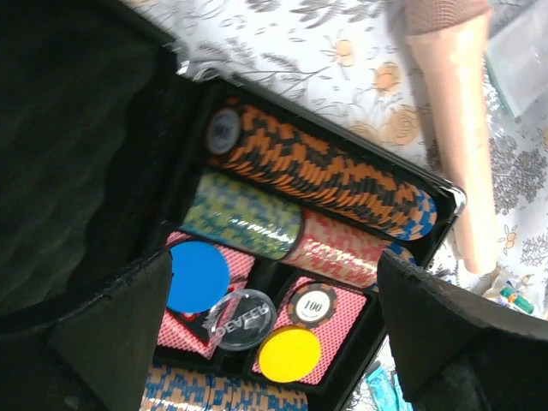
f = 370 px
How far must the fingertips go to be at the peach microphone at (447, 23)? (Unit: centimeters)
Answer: ~17.5 centimeters
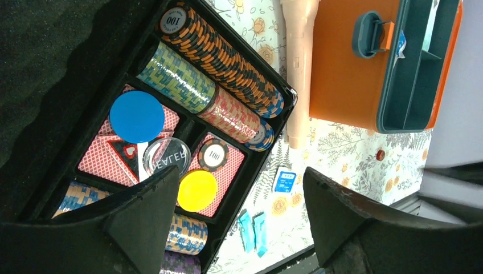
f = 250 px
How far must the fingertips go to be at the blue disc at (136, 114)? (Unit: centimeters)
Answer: ~13.5 centimeters
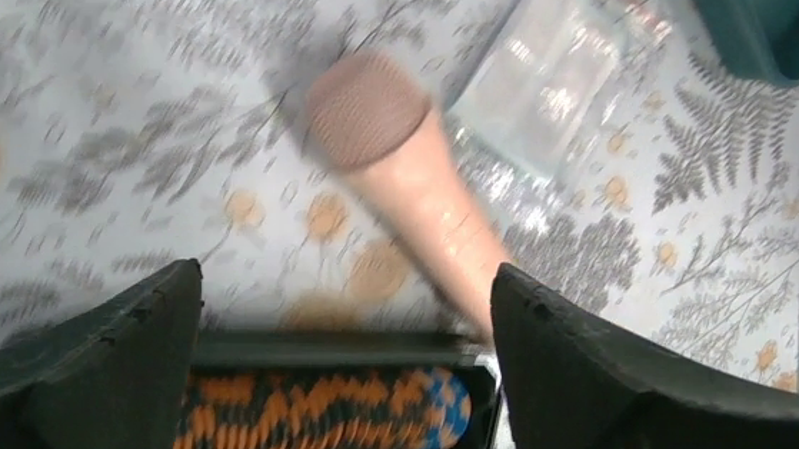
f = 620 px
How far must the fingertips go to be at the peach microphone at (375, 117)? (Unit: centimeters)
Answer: ~8.9 centimeters
